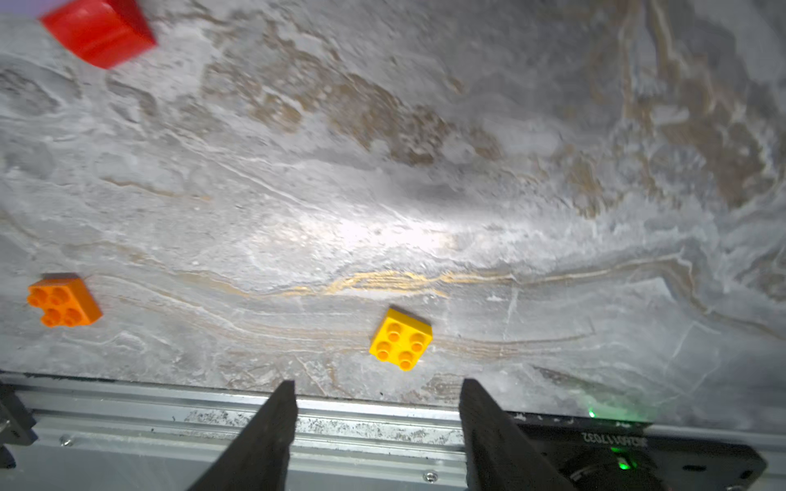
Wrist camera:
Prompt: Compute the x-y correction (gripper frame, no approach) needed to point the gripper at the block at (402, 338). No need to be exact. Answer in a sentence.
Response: Aligning the claw with the block at (402, 338) in the gripper's own frame takes 12 millimeters right and 43 millimeters down.

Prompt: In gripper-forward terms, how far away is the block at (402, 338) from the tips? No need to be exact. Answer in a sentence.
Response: Along where the gripper points, the separation between its tips and the block at (402, 338) is 69 millimeters.

